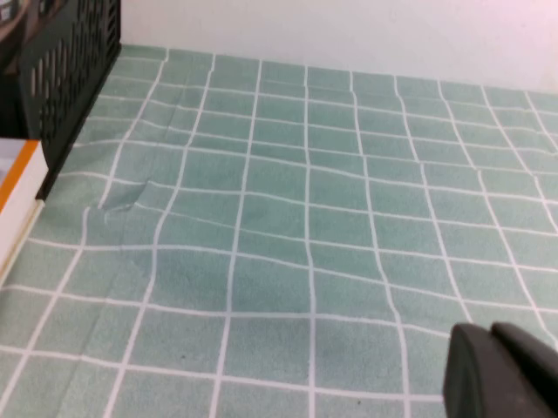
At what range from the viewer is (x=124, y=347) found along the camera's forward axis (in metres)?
0.245

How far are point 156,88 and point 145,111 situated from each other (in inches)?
1.61

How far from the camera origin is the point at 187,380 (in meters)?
0.238

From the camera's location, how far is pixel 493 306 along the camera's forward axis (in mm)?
301

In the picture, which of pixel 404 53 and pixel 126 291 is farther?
pixel 404 53

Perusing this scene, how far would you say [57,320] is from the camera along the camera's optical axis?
252 millimetres

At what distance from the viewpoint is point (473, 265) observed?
32.5 centimetres

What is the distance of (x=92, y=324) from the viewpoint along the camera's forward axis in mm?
253

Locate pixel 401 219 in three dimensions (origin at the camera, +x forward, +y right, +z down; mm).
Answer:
(349, 86, 3)

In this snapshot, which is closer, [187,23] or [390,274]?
[390,274]

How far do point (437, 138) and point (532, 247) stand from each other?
0.131m

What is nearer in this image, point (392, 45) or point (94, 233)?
point (94, 233)

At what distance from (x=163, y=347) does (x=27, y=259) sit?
3.56 inches

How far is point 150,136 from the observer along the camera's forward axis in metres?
0.386

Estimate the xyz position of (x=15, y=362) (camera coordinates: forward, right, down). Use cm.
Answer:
(23.3, -11.2, 6.5)

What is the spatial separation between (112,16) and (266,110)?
6.10 inches

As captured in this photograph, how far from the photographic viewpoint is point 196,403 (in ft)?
0.756

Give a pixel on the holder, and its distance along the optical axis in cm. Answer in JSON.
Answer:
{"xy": [74, 61], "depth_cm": 36.0}
